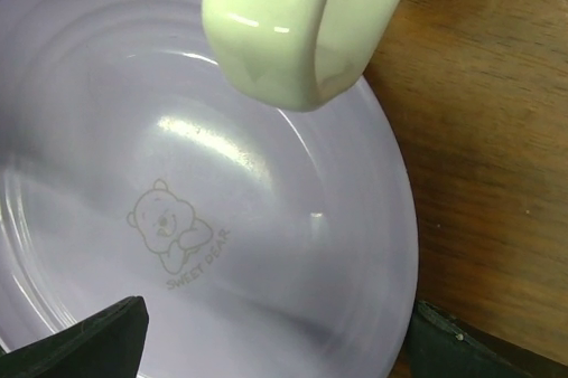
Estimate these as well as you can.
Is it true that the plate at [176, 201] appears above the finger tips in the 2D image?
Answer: yes
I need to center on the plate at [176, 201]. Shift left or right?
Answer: left
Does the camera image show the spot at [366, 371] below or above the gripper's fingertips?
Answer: below
